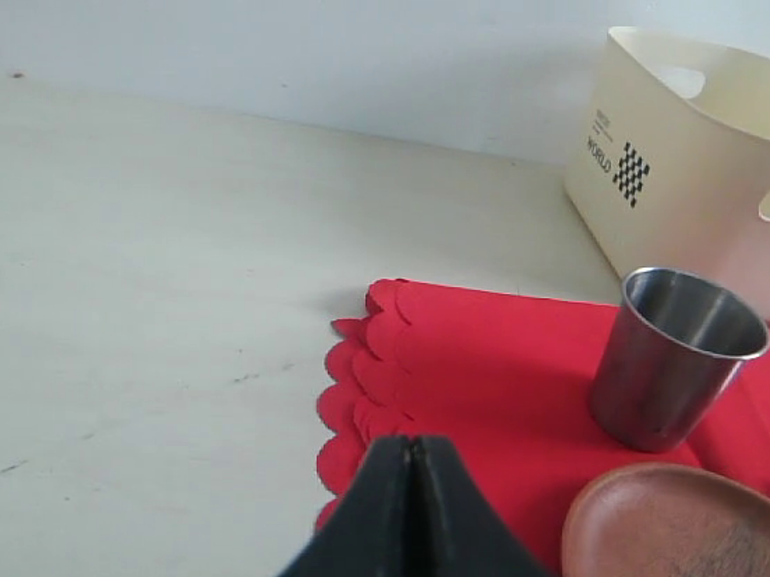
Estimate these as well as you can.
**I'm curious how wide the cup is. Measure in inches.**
2.5 in wide.

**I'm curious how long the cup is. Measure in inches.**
Around 3.8 in long.

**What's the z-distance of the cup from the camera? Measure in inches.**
I'd say 13.0 in.

